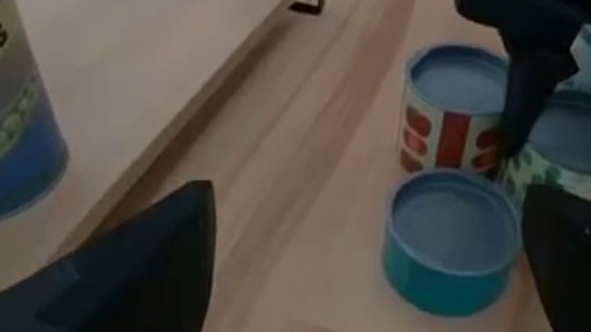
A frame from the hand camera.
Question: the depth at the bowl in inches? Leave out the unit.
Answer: No bowl visible.

Question: Point to the red-and-white can.
Answer: column 451, row 114

